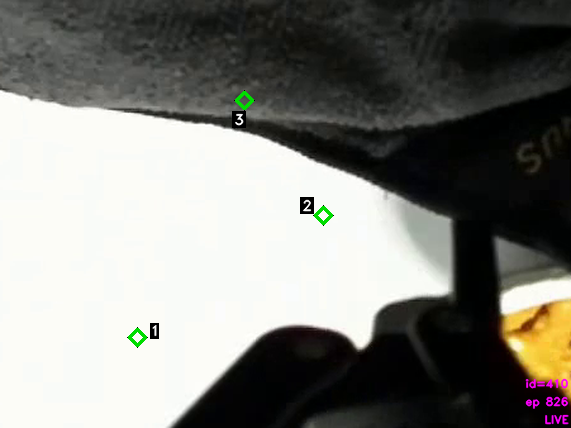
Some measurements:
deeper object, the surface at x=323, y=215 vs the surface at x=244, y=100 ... the surface at x=323, y=215
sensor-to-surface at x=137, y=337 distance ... 0.379 m
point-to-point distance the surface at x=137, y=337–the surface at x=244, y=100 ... 0.212 m
